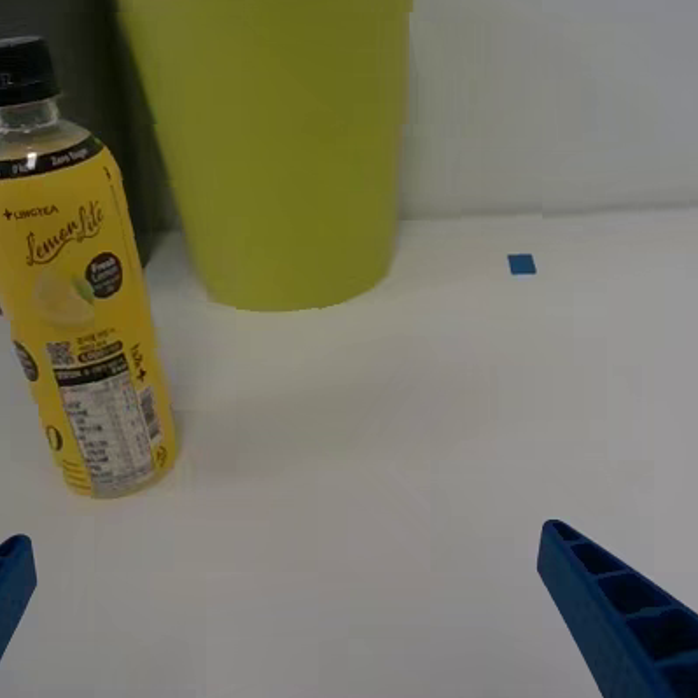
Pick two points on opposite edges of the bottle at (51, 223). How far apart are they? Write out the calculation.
Physical span: about 20.7 cm
Opposite edges: (10, 39), (112, 496)
Span in pixels = sqrt((112 - 10)^2 + (496 - 39)^2) = 468 px
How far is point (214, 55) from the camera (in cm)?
39.8
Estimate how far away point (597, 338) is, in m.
0.430
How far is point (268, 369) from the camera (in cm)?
43.3
